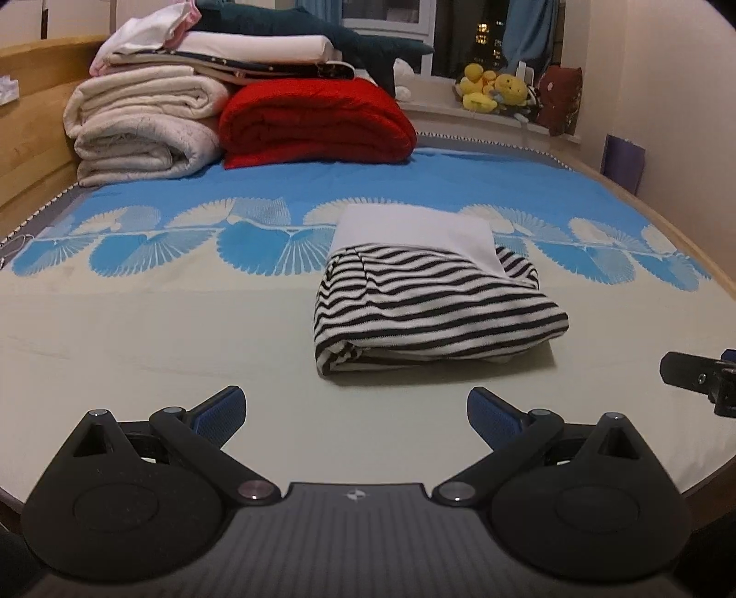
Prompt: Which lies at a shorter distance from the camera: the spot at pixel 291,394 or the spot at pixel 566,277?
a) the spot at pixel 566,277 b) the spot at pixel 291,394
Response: b)

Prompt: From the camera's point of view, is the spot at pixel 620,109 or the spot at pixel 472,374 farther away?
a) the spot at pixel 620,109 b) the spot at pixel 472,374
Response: a)

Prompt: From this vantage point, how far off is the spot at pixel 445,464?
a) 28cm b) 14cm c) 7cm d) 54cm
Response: a)

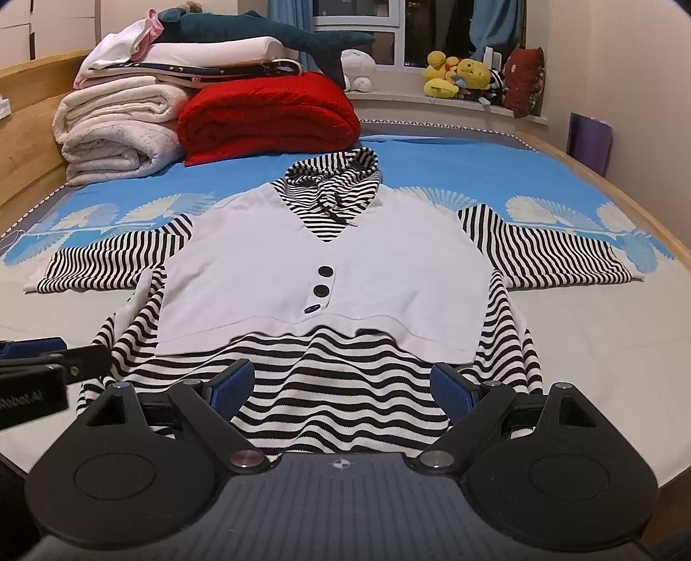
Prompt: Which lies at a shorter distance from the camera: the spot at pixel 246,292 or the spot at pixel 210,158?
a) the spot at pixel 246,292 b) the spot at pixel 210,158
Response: a)

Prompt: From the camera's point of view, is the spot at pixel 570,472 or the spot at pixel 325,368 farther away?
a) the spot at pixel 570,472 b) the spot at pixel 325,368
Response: b)

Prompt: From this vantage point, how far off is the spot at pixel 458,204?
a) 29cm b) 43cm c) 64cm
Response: c)

